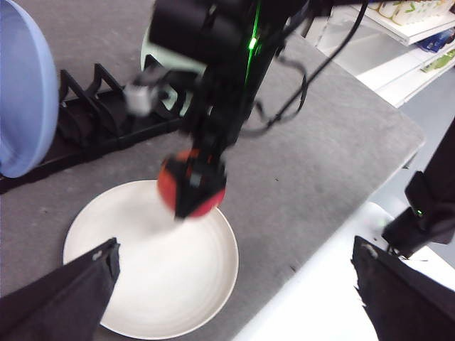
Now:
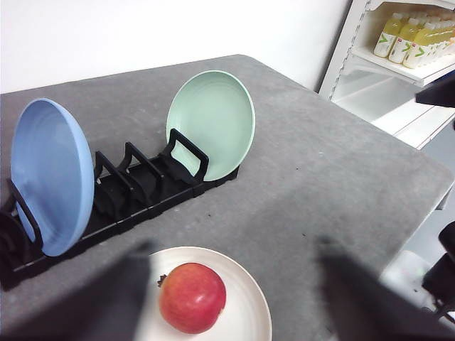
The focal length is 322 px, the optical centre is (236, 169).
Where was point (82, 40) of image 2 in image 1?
out of view
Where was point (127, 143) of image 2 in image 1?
[97, 65]
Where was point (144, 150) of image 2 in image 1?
[115, 76]
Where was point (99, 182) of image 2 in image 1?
[64, 105]
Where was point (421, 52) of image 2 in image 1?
[412, 9]
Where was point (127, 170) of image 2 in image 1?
[96, 96]
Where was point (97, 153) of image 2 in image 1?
[63, 71]
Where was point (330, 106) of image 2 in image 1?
[316, 53]
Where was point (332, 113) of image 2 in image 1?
[317, 61]
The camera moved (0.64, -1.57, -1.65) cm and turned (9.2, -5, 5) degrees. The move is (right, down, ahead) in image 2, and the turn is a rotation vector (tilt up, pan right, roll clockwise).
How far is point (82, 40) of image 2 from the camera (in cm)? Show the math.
Same point in image 1: out of view, so can't triangulate
Estimated depth ~ 77.3 cm
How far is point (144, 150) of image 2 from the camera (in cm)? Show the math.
Same point in image 1: (115, 76)
Lens distortion: small
Without the rotation = (115, 76) rotated by (-9.2, 5, -5) degrees = (144, 141)
Parallax in y = 141 - 150 = -9 px, too small to triangulate
Estimated depth ~ 65.7 cm
